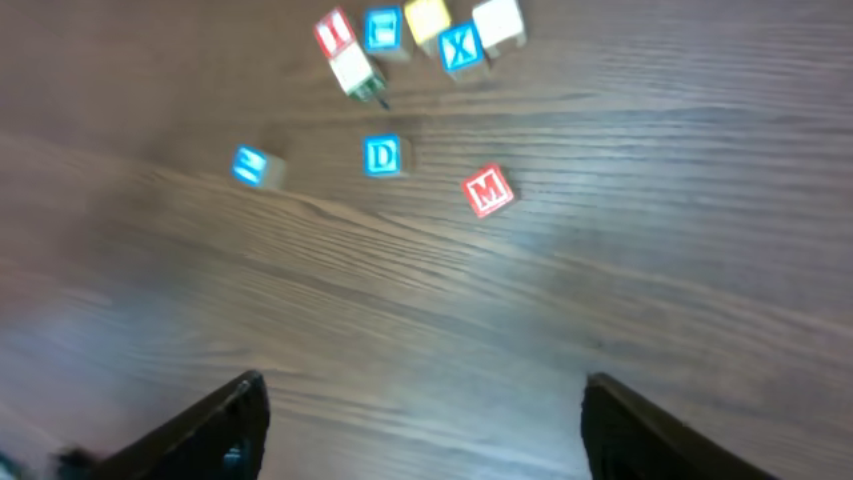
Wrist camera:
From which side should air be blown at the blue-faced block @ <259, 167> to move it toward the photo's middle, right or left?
left

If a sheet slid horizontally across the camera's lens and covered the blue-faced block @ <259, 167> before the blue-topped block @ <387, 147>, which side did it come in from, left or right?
left

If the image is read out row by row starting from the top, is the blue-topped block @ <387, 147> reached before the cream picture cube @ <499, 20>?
no

